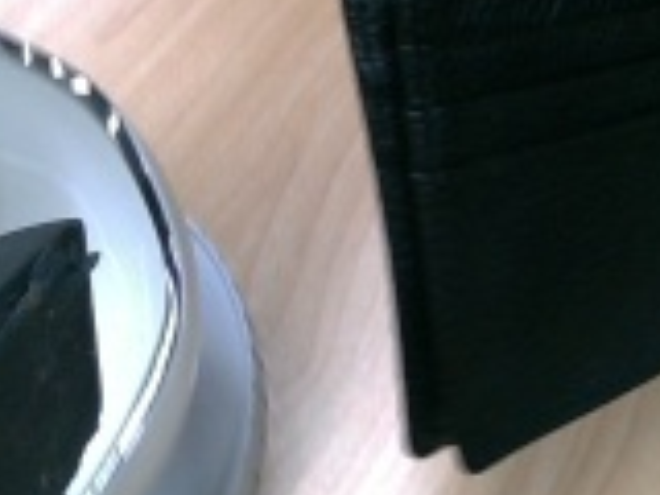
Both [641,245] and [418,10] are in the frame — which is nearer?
[418,10]

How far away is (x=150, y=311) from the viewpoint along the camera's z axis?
0.193 metres

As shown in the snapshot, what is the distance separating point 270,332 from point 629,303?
0.106 m

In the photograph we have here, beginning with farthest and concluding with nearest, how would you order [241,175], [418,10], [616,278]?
1. [241,175]
2. [616,278]
3. [418,10]

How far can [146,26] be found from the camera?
1.063ft

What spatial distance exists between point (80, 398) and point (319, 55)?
0.230 m

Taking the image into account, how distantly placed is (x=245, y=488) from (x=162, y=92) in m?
0.142

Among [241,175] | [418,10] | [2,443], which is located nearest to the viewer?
[2,443]

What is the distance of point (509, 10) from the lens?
0.159m

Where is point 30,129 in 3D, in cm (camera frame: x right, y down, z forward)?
(-7.2, -2.9, 21.9)

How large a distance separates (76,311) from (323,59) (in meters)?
0.228

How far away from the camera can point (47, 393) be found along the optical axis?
0.088 m

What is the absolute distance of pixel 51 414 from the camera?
0.089 m

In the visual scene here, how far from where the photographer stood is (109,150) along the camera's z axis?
7.64 inches

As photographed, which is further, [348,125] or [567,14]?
[348,125]

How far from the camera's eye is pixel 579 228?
7.01 inches

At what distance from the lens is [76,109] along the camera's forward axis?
0.641ft

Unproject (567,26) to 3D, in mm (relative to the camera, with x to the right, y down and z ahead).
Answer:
(45, -42, 166)

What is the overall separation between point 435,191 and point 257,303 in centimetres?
11.6

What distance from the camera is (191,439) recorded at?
0.755ft

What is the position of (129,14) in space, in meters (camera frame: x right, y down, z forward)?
(-0.073, -0.085, 0.328)

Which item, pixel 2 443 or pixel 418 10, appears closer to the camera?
pixel 2 443
